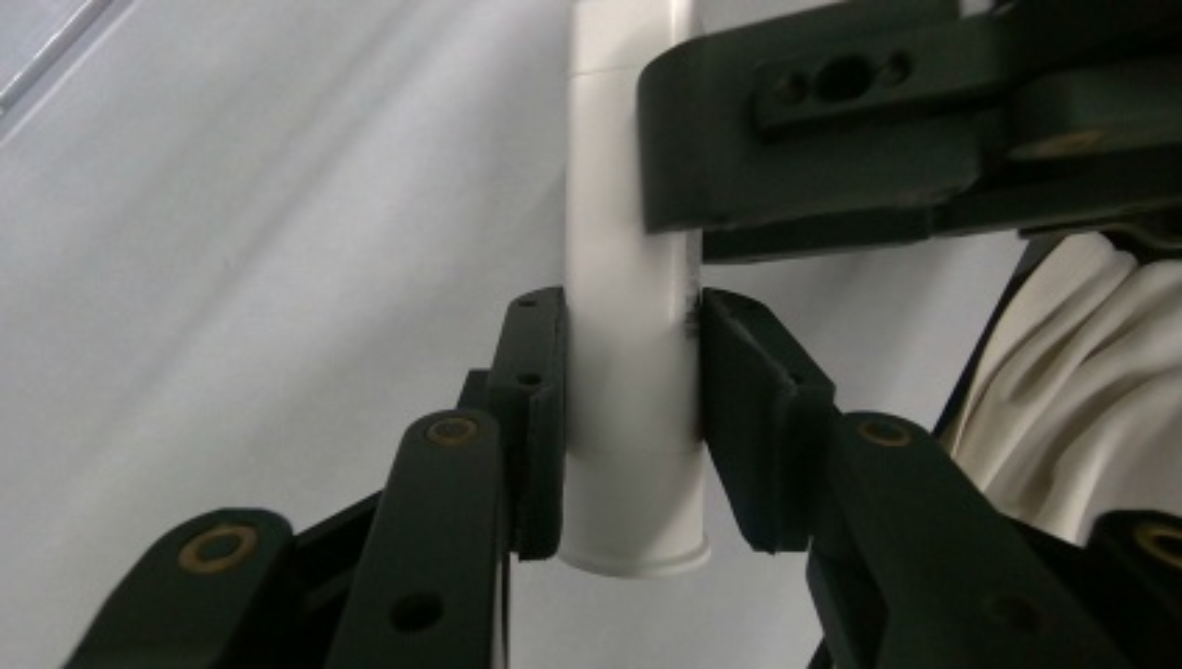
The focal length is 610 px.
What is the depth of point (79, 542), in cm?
10.6
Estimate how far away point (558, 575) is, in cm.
13.5
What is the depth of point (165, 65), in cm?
11.0
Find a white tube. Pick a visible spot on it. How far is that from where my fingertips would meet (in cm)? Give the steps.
Where the fingertips would meet: pixel (646, 369), depth ≈ 11.2 cm
White tube: pixel (634, 536), depth ≈ 8.8 cm
Forward = object depth − fingertip depth = 8.8 − 11.2 = -2.4 cm
Right of the fingertips ≈ -0.4 cm
Down from the fingertips ≈ 2.3 cm
Total distance = √(forward² + right² + down²) = √((-2.4)² + (-0.4)² + 2.3²) = 3.3 cm
